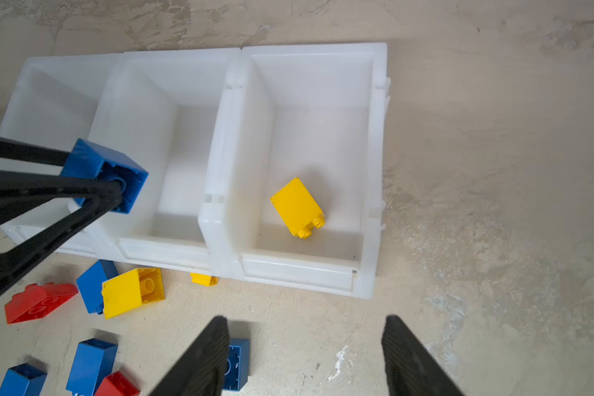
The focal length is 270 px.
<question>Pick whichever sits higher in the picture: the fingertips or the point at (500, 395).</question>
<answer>The fingertips are higher in the picture.</answer>
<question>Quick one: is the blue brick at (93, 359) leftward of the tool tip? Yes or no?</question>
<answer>Yes.</answer>
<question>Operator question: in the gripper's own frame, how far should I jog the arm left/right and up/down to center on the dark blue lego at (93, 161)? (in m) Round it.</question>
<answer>It's 0.13m left and 0.02m up in the gripper's frame.</answer>
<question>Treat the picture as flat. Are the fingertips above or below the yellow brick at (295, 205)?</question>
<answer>The fingertips appear below the yellow brick at (295, 205) in the picture.</answer>
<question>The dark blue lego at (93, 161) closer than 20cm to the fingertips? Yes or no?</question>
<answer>Yes.</answer>
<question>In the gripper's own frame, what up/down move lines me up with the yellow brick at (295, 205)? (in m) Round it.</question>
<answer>In the gripper's frame, the vertical correction needed to align with the yellow brick at (295, 205) is 0.03m down.</answer>
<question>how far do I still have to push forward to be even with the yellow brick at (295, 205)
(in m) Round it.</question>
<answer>0.14m or so.</answer>
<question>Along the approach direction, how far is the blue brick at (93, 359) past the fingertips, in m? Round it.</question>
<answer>The blue brick at (93, 359) is 0.10m ahead.</answer>
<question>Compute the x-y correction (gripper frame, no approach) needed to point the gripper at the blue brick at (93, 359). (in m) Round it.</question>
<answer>The sideways and vertical offset from the gripper's axis to the blue brick at (93, 359) is 0.20m left and 0.17m down.</answer>
